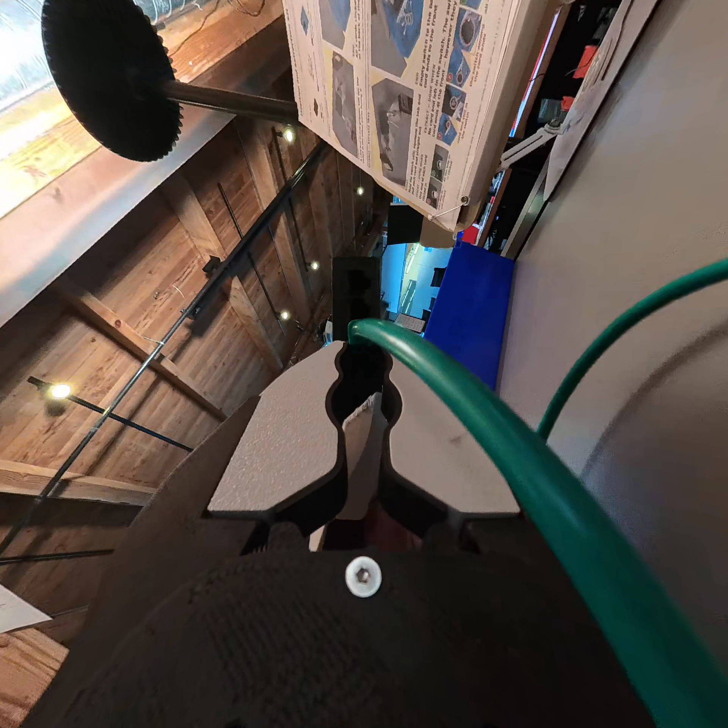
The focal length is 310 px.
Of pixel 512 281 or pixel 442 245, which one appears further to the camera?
pixel 442 245

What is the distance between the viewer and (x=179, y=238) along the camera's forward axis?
3.090 m

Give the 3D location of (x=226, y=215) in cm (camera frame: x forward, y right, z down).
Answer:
(359.5, -161.4, -174.3)

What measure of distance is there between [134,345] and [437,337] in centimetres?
313.7

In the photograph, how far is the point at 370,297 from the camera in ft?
0.484

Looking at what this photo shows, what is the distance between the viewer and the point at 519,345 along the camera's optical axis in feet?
1.105

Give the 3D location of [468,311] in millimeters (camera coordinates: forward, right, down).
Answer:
(437, 149, -75)

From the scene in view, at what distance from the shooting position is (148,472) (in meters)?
3.651

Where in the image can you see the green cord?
(492, 425)

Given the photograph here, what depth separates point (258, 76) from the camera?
8.443ft

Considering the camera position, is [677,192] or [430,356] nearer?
[430,356]

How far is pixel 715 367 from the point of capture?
0.105 meters

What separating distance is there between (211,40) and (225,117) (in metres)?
0.889

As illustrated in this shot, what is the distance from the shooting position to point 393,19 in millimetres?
348

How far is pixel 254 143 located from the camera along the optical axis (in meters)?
3.403

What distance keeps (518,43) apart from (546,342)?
0.261m

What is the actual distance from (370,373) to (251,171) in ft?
14.827

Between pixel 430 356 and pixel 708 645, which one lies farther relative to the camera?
pixel 708 645
